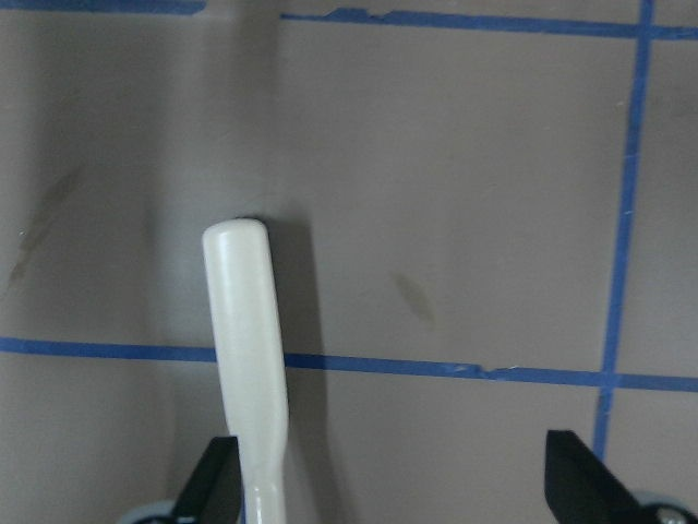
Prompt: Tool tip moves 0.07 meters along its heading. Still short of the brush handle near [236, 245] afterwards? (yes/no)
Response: Yes

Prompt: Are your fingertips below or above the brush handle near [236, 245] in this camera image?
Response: Below

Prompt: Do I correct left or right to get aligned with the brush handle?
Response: left

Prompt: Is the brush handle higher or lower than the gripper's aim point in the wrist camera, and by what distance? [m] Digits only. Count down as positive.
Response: -0.050

